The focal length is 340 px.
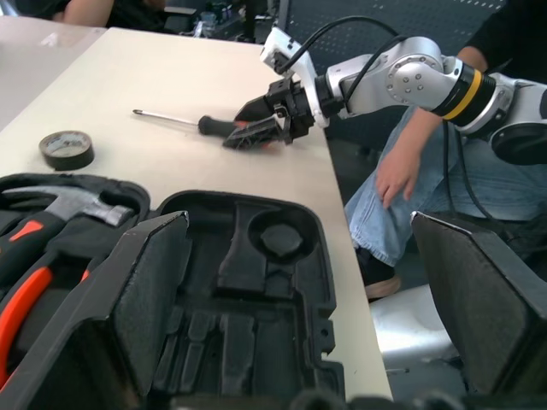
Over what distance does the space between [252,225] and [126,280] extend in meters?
0.23

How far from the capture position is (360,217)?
904 mm

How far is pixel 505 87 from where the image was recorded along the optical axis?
33.4 cm

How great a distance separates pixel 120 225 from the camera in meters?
0.28

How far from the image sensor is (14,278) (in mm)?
230

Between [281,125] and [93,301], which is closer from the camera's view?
[93,301]

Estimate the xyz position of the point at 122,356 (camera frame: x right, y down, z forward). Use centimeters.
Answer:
(-2.8, 2.8, 6.3)

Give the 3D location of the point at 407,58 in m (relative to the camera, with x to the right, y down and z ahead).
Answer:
(0.131, -0.145, 0.329)

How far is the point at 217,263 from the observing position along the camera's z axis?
0.27m

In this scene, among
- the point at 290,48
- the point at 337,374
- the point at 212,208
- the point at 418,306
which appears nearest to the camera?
the point at 337,374

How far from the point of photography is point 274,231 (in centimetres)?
29.4

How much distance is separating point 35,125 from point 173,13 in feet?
2.48

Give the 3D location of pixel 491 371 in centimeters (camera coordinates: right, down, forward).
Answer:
(4.4, 3.3, 6.8)

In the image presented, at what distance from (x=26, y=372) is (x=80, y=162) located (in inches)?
13.65

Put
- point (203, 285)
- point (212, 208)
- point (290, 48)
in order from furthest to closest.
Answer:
point (290, 48)
point (212, 208)
point (203, 285)

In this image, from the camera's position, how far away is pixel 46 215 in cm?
27.0

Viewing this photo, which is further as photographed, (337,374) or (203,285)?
(203,285)

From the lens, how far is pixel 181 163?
37.6cm

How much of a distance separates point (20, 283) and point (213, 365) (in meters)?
0.14

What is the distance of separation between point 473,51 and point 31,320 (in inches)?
33.75

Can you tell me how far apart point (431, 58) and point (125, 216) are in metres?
0.32

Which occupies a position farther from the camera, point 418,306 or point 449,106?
point 418,306

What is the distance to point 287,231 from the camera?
296mm
